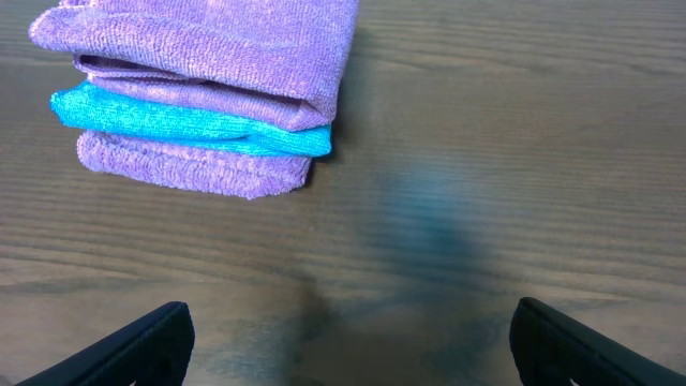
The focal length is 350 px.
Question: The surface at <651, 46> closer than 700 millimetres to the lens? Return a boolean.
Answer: true

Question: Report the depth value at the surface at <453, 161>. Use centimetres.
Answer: Roughly 23.4 centimetres from the viewpoint.

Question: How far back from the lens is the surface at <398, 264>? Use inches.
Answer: It's 7.8 inches away.

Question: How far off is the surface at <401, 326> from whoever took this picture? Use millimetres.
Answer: 180 millimetres.

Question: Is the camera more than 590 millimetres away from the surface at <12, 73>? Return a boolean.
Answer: false

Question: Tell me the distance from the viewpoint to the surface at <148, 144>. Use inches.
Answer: I'd estimate 8.5 inches.

